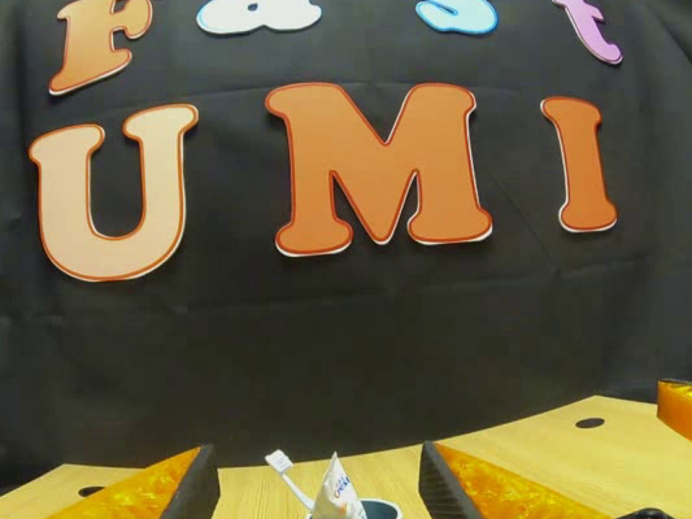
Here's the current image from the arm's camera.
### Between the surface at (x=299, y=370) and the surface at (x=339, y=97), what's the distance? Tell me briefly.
The straight-line distance between the surface at (x=299, y=370) and the surface at (x=339, y=97) is 20.5 inches.

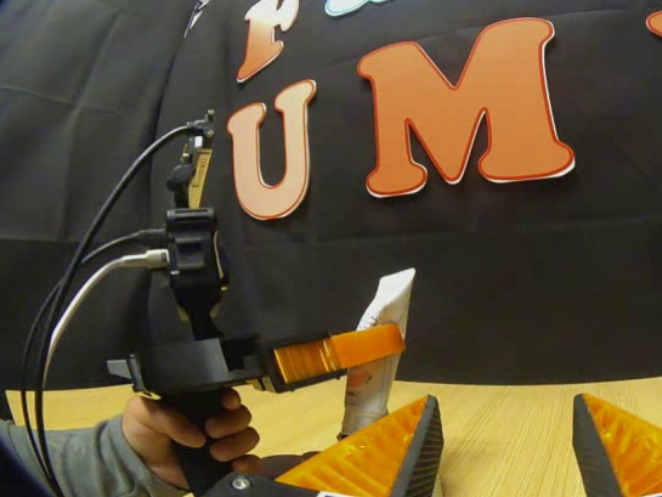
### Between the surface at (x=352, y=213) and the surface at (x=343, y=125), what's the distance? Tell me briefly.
The straight-line distance between the surface at (x=352, y=213) and the surface at (x=343, y=125) is 7.5 inches.

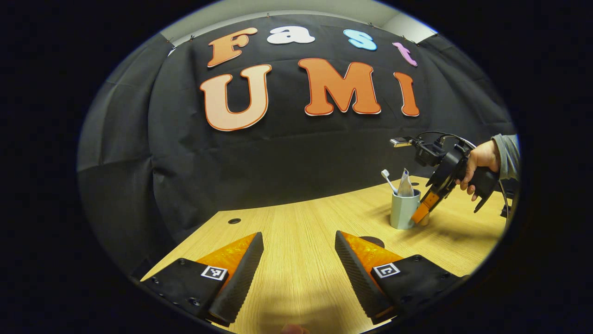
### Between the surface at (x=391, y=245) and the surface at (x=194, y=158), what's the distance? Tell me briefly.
The straight-line distance between the surface at (x=391, y=245) and the surface at (x=194, y=158) is 29.6 inches.

